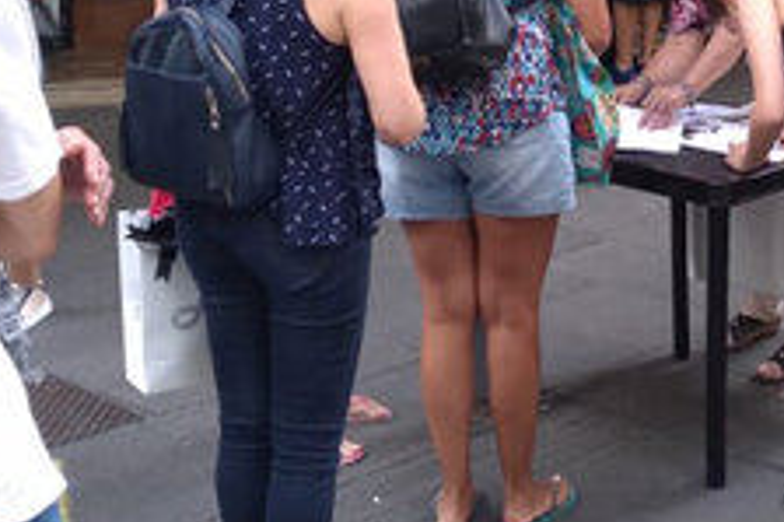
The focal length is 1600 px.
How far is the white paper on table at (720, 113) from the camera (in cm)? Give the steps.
Edge pixels: (683, 113), (748, 113)
Physical size ~ 19.9 cm
Apparent size = 748 - 683 = 65 px
Depth = focal length * physical size / apparent size = 1600 * 19.9 / 65 = 489.8 cm
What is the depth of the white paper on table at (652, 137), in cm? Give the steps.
Edge pixels: (618, 130), (683, 130)
Physical size ~ 18.1 cm
Apparent size = 683 - 618 = 65 px
Depth = focal length * physical size / apparent size = 1600 * 18.1 / 65 = 445.5 cm
